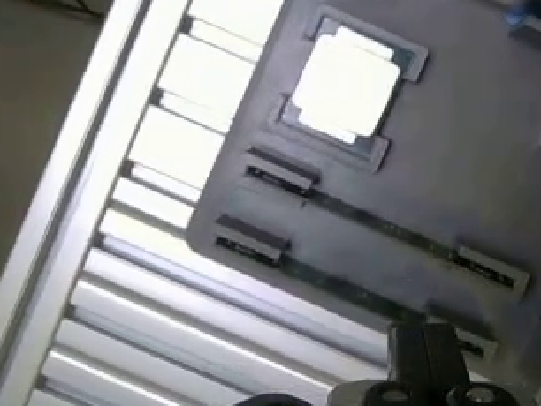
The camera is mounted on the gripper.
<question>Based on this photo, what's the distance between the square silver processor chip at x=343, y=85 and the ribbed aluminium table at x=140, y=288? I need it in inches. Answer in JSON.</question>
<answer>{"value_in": 5.9}</answer>
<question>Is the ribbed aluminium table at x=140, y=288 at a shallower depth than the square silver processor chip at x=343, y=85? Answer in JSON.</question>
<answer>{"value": false}</answer>
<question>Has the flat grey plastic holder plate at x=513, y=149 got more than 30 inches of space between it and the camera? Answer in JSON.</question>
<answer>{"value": false}</answer>
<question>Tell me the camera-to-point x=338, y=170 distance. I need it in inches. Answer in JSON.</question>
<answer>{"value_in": 13.5}</answer>
